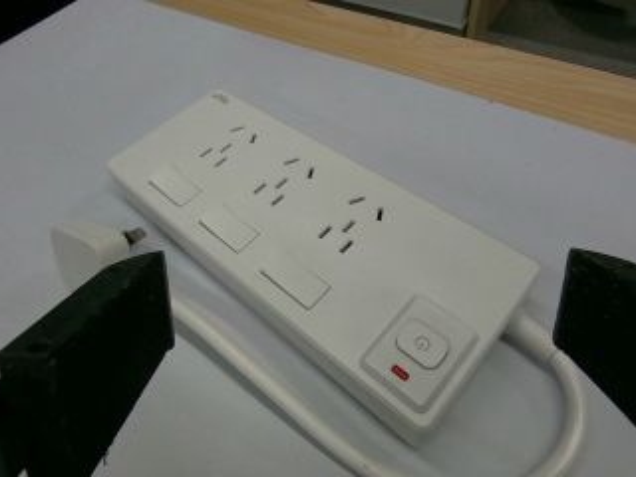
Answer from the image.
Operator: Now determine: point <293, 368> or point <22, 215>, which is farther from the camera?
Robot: Point <22, 215>
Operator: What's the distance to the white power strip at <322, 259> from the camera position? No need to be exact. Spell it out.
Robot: Nineteen centimetres
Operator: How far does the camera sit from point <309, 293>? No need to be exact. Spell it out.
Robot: Eighteen centimetres
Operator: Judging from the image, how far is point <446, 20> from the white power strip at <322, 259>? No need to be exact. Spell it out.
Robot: One hundred thirty-eight centimetres
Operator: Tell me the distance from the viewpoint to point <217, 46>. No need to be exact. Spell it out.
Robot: Thirty-five centimetres
